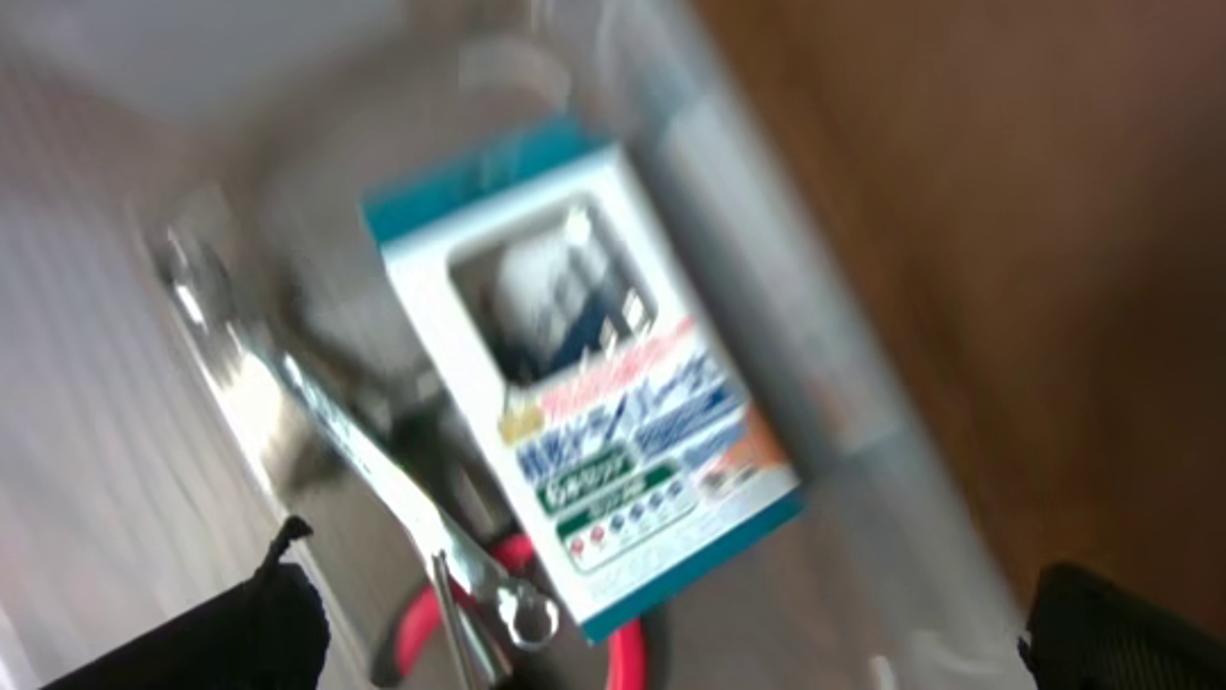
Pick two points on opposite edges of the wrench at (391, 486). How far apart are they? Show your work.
True size: about 18.0 cm
Endpoints: (161, 250), (544, 643)
Apparent size = sqrt((544 - 161)^2 + (643 - 250)^2) = 549 px
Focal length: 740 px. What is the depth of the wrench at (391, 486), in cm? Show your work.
Distance from the camera = focal length * true size / apparent size = 740 * 18.0 / 549 = 24.3 cm
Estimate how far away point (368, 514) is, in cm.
24.4
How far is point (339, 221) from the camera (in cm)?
24.4
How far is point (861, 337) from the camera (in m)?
0.250
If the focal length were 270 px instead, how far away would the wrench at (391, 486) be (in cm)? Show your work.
Distance from the camera = focal length * true size / apparent size = 270 * 18.0 / 549 = 8.9 cm
